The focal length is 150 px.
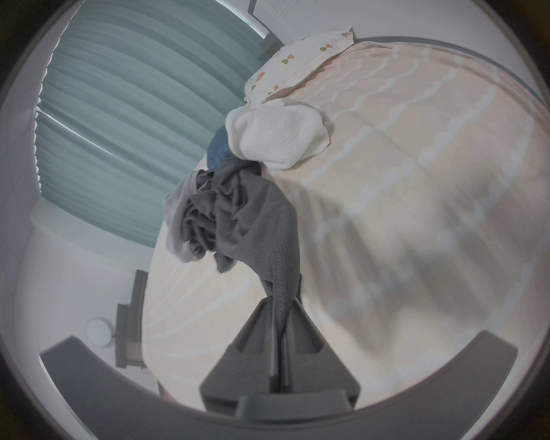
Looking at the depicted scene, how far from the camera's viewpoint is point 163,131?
1067 mm

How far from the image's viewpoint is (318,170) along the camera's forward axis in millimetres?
194

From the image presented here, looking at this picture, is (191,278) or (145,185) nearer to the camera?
(191,278)

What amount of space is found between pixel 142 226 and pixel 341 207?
2.73m

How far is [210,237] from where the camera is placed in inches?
11.68

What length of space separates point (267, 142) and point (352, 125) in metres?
0.13

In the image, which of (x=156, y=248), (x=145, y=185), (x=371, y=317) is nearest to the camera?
(x=371, y=317)

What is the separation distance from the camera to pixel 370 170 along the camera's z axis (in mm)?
141

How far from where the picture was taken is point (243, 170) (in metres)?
0.25

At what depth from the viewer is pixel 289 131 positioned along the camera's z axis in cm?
19.2

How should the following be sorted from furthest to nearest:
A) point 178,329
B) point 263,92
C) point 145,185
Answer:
point 145,185 → point 263,92 → point 178,329

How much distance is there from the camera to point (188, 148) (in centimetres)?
127.1

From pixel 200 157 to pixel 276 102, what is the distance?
4.818 ft

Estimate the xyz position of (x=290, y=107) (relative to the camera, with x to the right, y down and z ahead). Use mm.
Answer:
(26, -183, 205)

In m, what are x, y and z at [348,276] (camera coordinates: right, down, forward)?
(0.067, 0.051, 0.121)

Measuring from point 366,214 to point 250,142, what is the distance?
0.618 feet

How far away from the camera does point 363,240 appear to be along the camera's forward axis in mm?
124

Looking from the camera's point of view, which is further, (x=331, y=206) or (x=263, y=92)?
(x=263, y=92)

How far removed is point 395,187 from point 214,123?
1.51m

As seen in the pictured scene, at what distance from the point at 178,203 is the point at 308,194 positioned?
11.94 inches

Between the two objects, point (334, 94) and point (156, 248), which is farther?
point (156, 248)

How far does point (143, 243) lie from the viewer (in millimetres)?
2123

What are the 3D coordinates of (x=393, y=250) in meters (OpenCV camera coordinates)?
(0.099, 0.025, 0.102)
